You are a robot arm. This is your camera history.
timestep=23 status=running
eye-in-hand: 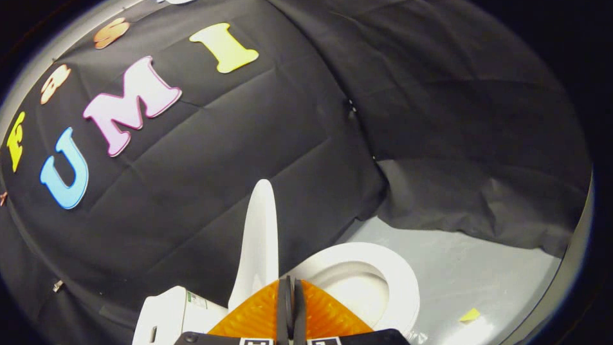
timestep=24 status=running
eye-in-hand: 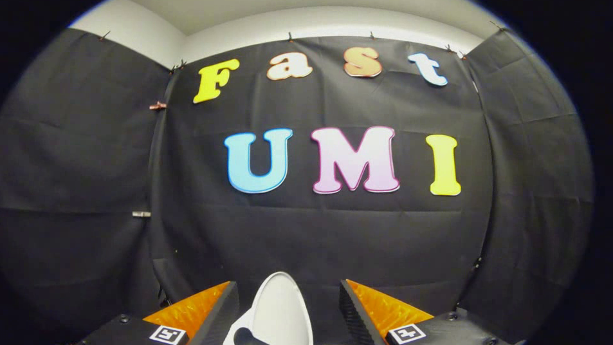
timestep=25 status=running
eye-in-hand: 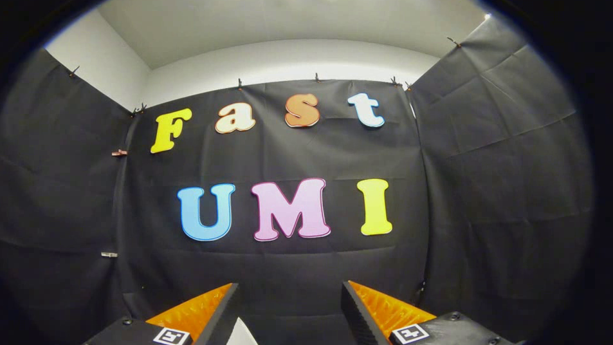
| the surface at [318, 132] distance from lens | 111 cm |
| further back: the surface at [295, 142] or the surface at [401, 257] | the surface at [295, 142] |
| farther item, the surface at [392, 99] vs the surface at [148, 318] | the surface at [392, 99] |
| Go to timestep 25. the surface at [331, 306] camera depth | 74 cm |
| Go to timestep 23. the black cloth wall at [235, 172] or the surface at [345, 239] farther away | the surface at [345, 239] |
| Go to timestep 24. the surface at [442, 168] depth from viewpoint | 76 cm |
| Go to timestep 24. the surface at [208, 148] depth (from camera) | 95 cm |
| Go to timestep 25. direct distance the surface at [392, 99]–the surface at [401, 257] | 111 cm |
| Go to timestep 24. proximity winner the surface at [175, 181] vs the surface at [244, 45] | the surface at [175, 181] |
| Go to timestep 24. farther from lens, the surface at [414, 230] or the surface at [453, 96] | the surface at [453, 96] |
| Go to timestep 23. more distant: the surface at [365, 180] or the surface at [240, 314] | the surface at [365, 180] |
